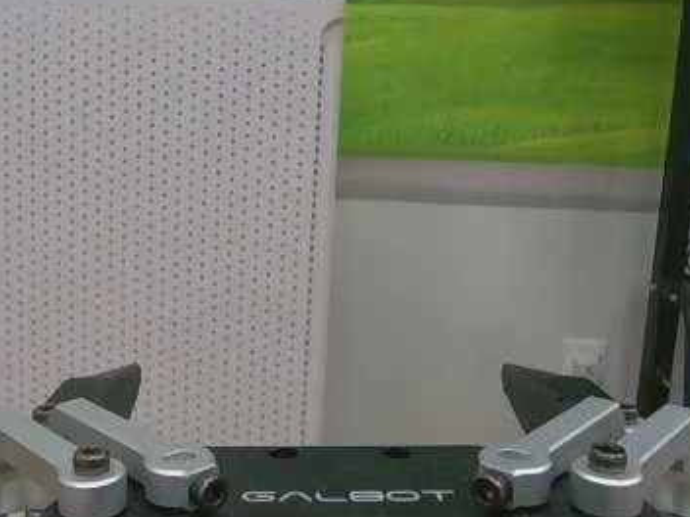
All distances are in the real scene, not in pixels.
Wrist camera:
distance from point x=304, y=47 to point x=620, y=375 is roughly 1.02 m
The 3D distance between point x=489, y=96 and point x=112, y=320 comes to 0.84 m.
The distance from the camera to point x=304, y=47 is 0.93 m.
